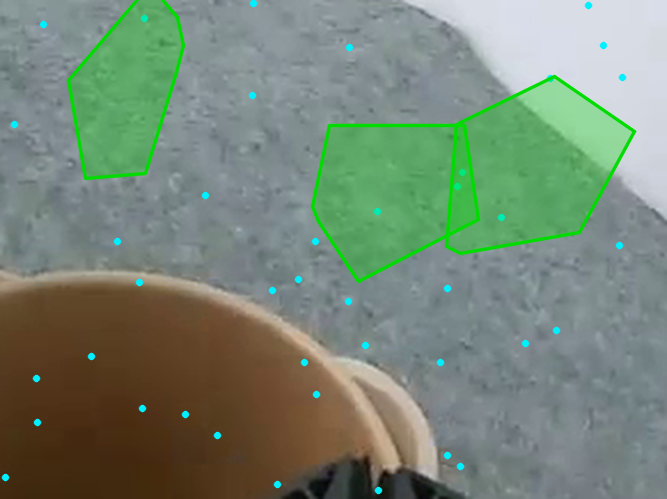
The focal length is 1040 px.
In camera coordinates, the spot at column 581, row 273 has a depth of 40.5 cm.
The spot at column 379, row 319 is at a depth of 36.9 cm.
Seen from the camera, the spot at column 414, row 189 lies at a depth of 41.4 cm.
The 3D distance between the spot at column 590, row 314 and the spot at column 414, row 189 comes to 8.5 cm.
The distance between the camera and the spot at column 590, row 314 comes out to 39.3 cm.
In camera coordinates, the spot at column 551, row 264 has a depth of 40.5 cm.
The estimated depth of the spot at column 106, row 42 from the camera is 43.5 cm.
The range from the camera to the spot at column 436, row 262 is 39.3 cm.
